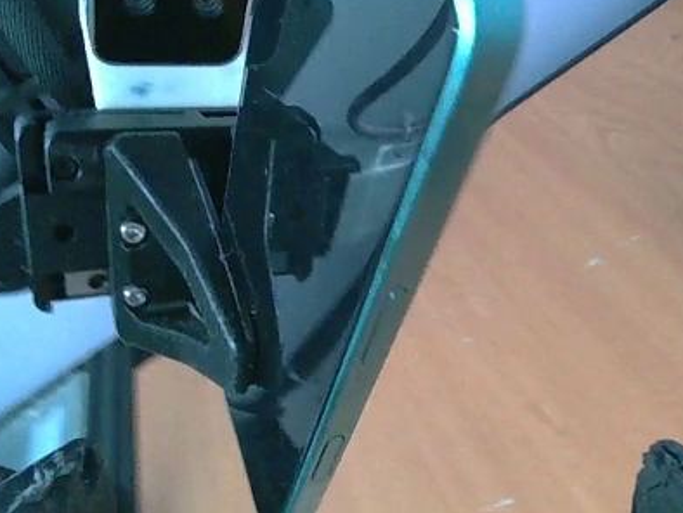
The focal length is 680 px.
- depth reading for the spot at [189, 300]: 208mm
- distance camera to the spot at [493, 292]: 524mm
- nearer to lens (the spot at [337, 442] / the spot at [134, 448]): the spot at [337, 442]
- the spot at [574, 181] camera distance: 553mm
